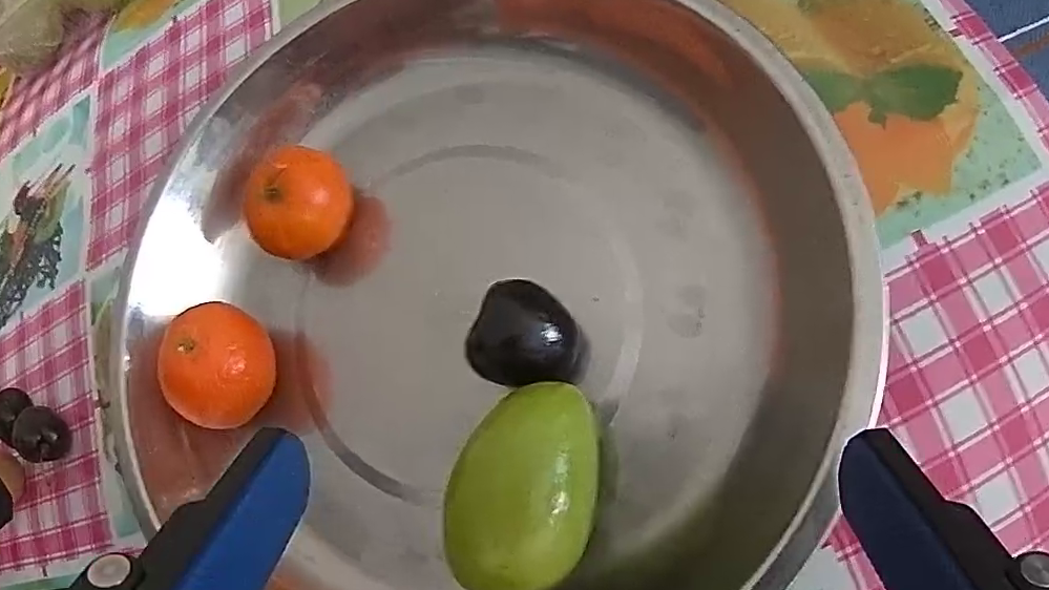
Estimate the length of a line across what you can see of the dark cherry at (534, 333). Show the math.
True size ≈ 3.0 cm
Edge pixels: (467, 333), (583, 333)
Apparent size = 583 - 467 = 116 px
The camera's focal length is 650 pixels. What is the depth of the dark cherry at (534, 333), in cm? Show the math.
Distance from the camera = focal length × true size / apparent size = 650 × 3.0 / 116 = 16.8 cm
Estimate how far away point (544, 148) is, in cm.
20.6
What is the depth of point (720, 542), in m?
0.142
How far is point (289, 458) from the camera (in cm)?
9.9
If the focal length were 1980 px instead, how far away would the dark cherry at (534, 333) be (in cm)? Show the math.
Distance from the camera = focal length × true size / apparent size = 1980 × 3.0 / 116 = 51.2 cm
